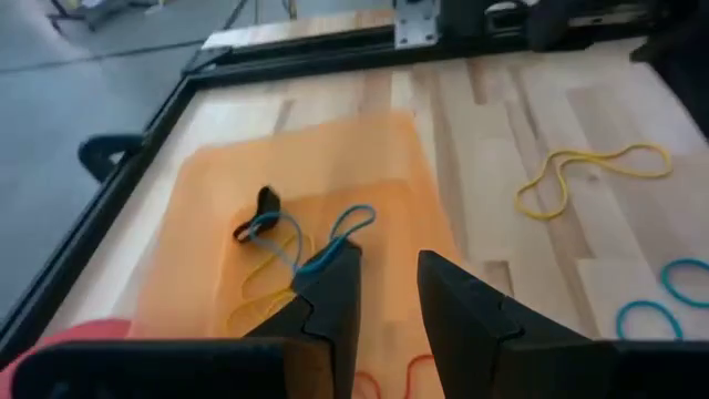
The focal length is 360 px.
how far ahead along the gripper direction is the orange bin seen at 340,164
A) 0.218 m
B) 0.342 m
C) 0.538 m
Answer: A)
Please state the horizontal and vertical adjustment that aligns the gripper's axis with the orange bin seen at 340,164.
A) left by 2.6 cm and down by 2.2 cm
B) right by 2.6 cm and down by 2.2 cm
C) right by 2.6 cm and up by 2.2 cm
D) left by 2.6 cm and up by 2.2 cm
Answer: A)
